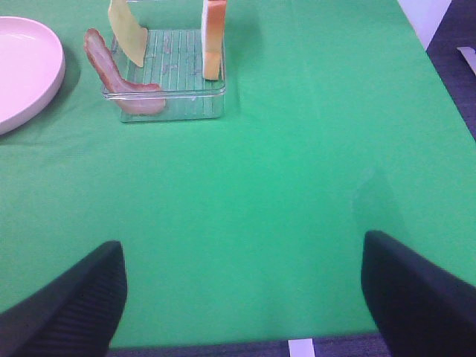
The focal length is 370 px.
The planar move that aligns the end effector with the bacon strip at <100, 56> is 138 millimeters to the left and 39 millimeters up.
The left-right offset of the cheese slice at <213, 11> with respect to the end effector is 18 millimeters to the left.
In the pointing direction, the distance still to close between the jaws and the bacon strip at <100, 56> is 307 millimeters.
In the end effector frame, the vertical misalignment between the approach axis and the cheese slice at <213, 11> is 82 millimeters up.
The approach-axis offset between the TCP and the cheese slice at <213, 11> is 317 millimeters.
